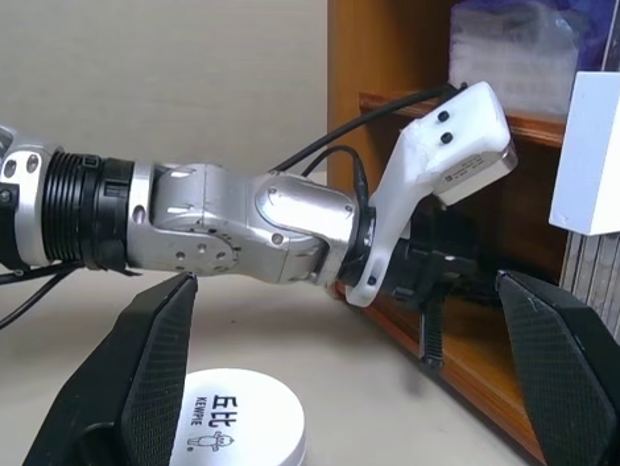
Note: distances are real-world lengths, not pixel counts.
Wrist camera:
The segment joining pixel (x=462, y=431) and pixel (x=449, y=358) has a length of 4.3 centimetres.
In terms of distance to the camera, between pixel (x=585, y=186) and pixel (x=344, y=56) the larger belongs to pixel (x=344, y=56).
Pixel (x=264, y=221) and pixel (x=585, y=186) sit about 14.4 centimetres from each other.
A straight line from pixel (x=232, y=262) to pixel (x=404, y=328) would be 13.7 centimetres long.
